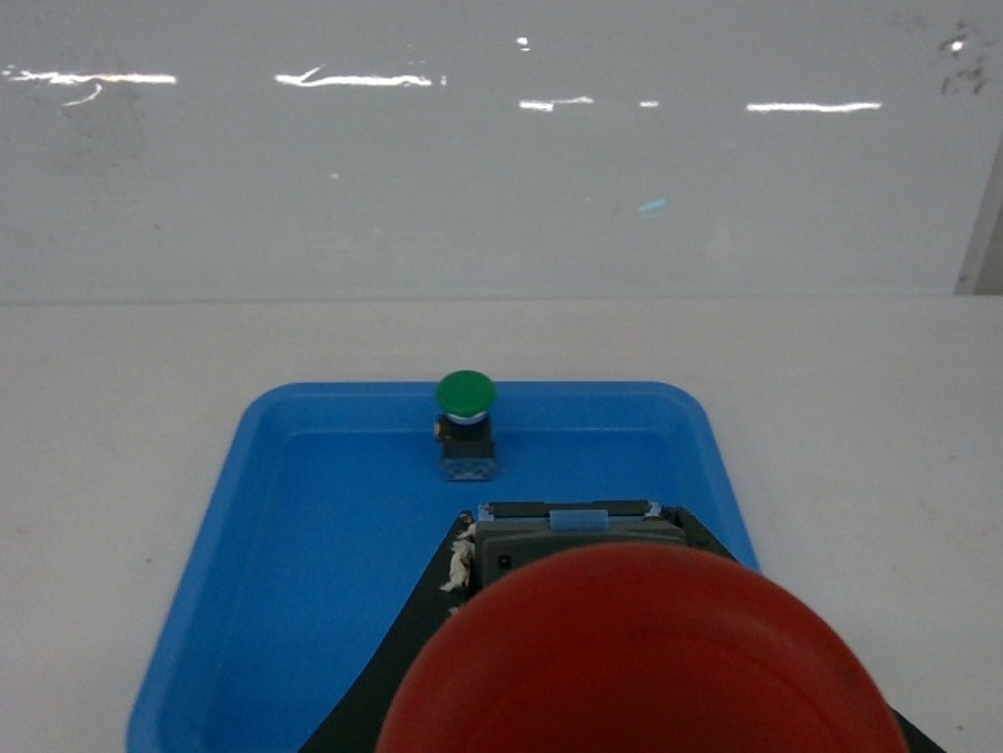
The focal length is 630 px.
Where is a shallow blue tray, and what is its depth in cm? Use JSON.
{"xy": [206, 629], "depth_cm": 34.3}
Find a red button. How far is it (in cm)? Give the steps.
Position in the image: (643, 650)
Endpoints: (423, 648), (850, 648)
Size in the image = 850 - 423 = 427 px
True size: about 4.5 cm
Distance from the camera = focal length * true size / size in the image = 630 * 4.5 / 427 = 6.6 cm
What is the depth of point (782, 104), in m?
0.56
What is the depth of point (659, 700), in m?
0.06
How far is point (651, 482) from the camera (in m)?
0.44
